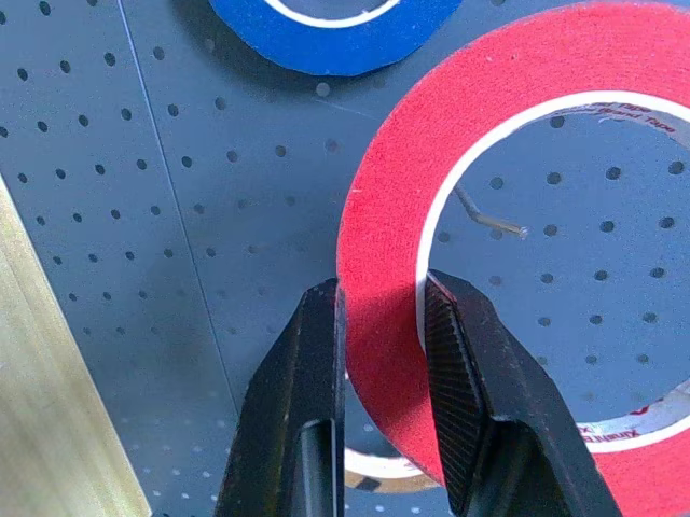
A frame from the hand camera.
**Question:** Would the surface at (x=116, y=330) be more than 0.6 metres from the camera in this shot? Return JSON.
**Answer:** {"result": false}

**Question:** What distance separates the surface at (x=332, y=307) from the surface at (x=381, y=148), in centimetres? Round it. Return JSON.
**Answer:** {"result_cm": 4}

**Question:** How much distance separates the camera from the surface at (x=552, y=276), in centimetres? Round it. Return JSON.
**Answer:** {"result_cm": 21}

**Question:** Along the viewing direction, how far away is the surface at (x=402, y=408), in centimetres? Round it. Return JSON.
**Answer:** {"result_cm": 10}

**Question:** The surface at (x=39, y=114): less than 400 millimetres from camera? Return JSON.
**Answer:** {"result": true}

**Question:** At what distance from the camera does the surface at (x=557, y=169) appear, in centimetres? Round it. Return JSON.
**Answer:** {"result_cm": 18}

